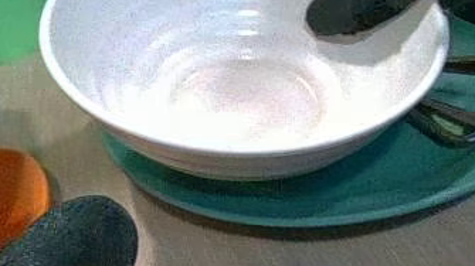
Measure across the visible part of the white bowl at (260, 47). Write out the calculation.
Physical size ≈ 15.0 cm
Edges: (41, 47), (447, 47)
Size in the image = 447 − 41 = 406 px
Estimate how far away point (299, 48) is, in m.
0.290
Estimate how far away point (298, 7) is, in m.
0.289
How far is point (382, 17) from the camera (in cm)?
24.6
